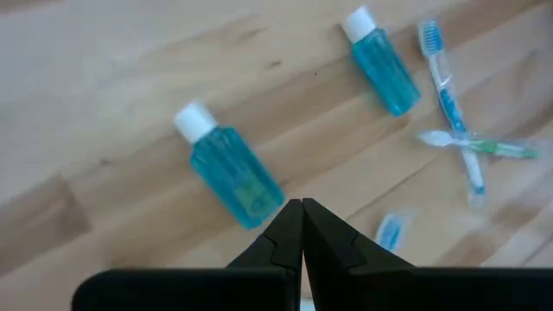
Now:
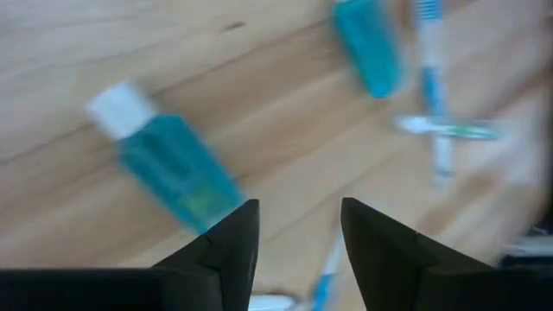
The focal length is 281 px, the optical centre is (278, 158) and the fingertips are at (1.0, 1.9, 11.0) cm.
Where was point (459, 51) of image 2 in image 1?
[471, 76]
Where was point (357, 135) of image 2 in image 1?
[383, 149]
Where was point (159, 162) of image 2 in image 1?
[220, 164]
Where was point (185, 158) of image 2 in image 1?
[239, 160]
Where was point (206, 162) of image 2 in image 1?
[255, 165]
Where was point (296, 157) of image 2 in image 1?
[329, 168]
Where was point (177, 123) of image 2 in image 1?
[233, 132]
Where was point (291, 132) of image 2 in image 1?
[324, 145]
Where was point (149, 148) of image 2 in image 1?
[212, 151]
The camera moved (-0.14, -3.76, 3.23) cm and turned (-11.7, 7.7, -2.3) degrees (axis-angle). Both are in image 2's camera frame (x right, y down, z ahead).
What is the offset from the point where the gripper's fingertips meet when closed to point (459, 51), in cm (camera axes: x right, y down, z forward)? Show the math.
In image 1: (471, 76)
Lens distortion: small
Corrected for the turn = (471, 76) rotated by (11.7, -7.7, 2.3) degrees = (436, 26)
Disparity in y = 26 − 51 = -25 px
Pixels from centre = 26 − 158 = -132 px
Depth = (focal length × move down − pixels from centre × move ahead) / disparity = (281 × (-3.76) − (-132) × 3.23) / (-25) = (-1056.56 − (-426.36)) / (-25) = -630.2 / (-25) = 25.2 cm
Right of the camera ≈ 16.5 cm
Down from the camera ≈ -9.7 cm
From the fingertips = (right, down, depth) − fingertips = (16.5, -9.7, 25.2) − (1.0, 1.9, 11.0) = (15.5, -11.6, 14.2) cm
If I closed now, would that point be between the fingertips? no
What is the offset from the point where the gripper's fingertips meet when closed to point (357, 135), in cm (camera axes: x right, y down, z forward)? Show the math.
In image 1: (383, 149)
Lens distortion: small
Corrected for the turn = (383, 149) rotated by (11.7, -7.7, 2.3) degrees = (345, 95)
Disparity in y = 95 − 135 = -40 px
Pixels from centre = 95 − 158 = -63 px
Depth = (focal length × move down − pixels from centre × move ahead) / disparity = (281 × (-3.76) − (-63) × 3.23) / (-40) = (-1056.56 − (-203.49)) / (-40) = -853.07 / (-40) = 21.3 cm
Right of the camera = (x − centre x) × depth / focal length = (357 − 278) × 21.3 / 281 = 6.0 cm
Down from the camera = (y − centre y) × depth / focal length = (135 − 158) × 21.3 / 281 = -1.7 cm
From the fingertips = (right, down, depth) − fingertips = (6.0, -1.7, 21.3) − (1.0, 1.9, 11.0) = (5.0, -3.6, 10.3) cm
If I closed now, would that point be between the fingertips? no
